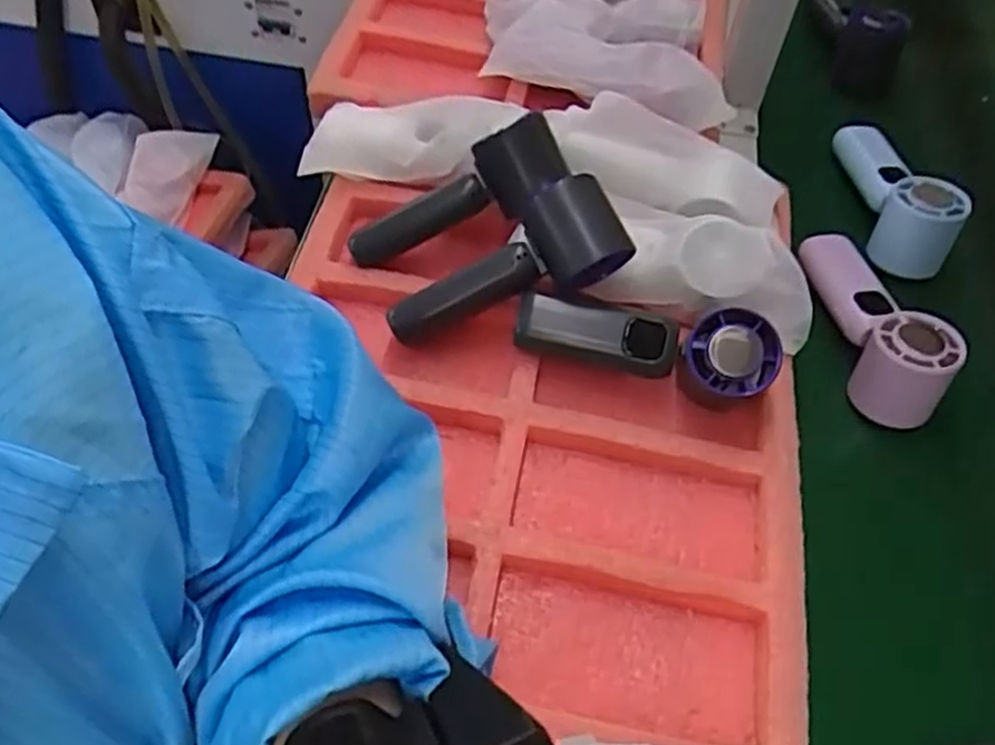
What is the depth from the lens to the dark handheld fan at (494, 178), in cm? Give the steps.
Opposite edges: (358, 265), (548, 126)
Actual size across the line of sight ≈ 15.7 cm
Size in pixels = √((548 - 358)² + (265 - 126)²) = 235 px
Focal length ≈ 800 px
Depth = focal length × actual size / size in pixels = 800 × 15.7 / 235 = 53.4 cm
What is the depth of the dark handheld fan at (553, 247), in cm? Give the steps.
Opposite edges: (395, 336), (614, 211)
Actual size across the line of sight ≈ 15.6 cm
Size in pixels = √((614 - 395)² + (336 - 211)²) = 252 px
Depth = focal length × actual size / size in pixels = 800 × 15.6 / 252 = 49.5 cm
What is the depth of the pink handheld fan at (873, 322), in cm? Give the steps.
Opposite edges: (798, 250), (952, 381)
Actual size across the line of sight ≈ 13.4 cm
Size in pixels = √((952 - 798)² + (381 - 250)²) = 202 px
Depth = focal length × actual size / size in pixels = 800 × 13.4 / 202 = 53.1 cm
